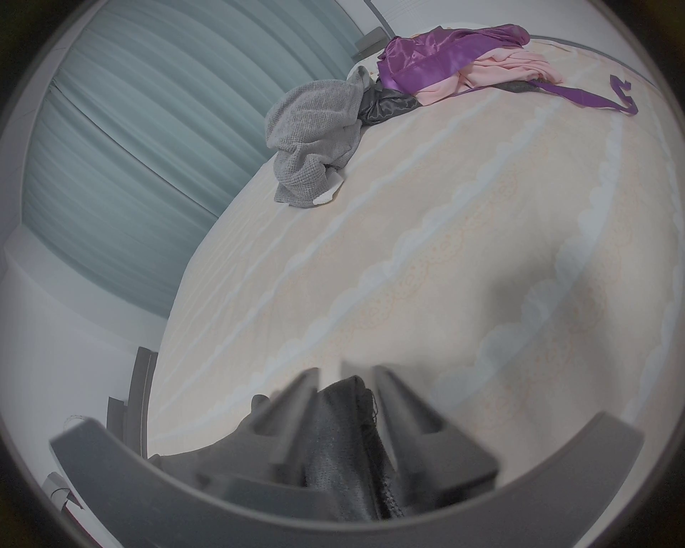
**From where this photo was taken, how far away is point x=399, y=152?**
17.2 centimetres

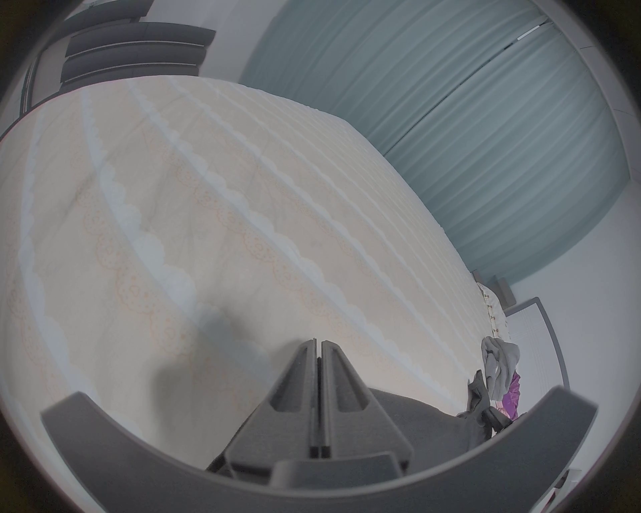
**From where this photo was taken, how far away is point x=200, y=185?**
11.7 centimetres

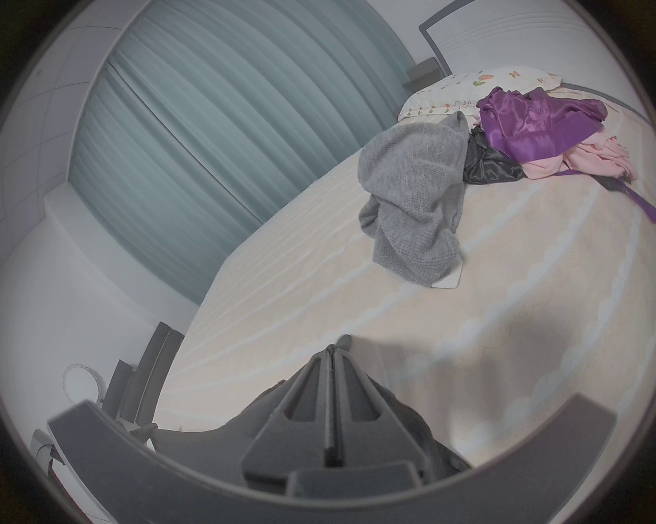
**From where this photo was taken, how far away is point x=363, y=277?**
24.4 centimetres

